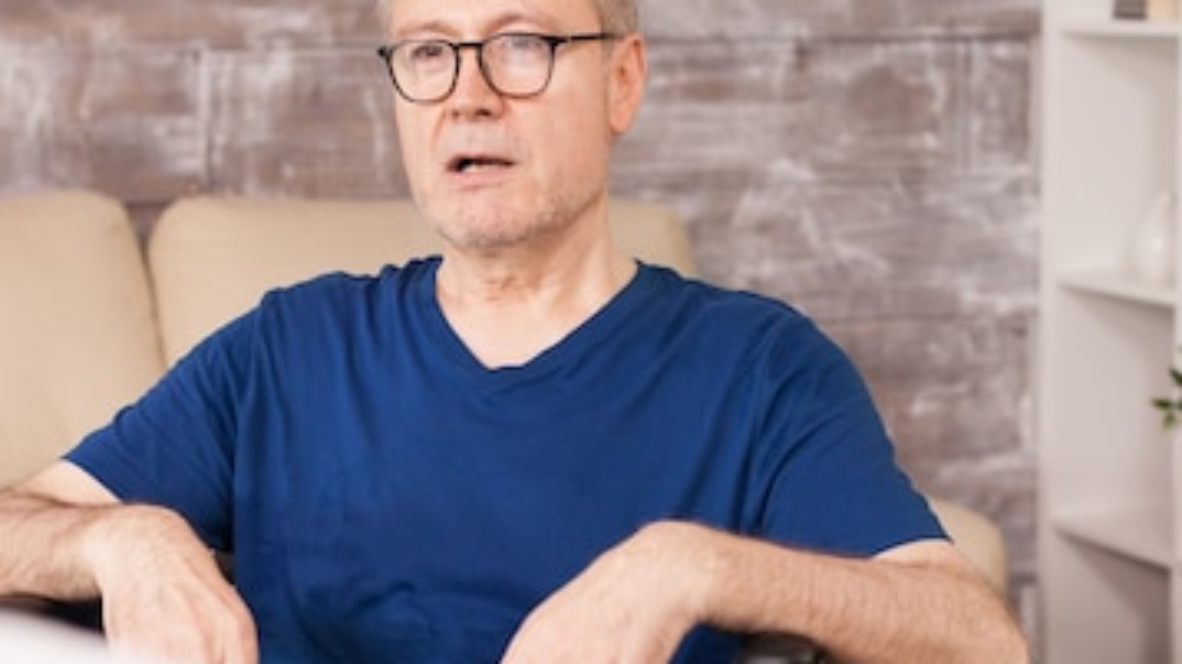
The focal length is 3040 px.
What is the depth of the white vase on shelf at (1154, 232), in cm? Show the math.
Edges: (1158, 191), (1155, 286)
Real span ≈ 12.5 cm
Apparent span = √((1158 - 1155)² + (286 - 191)²) = 95 px
Distance = focal length · real span / apparent span = 3040 · 12.5 / 95 = 400.0 cm
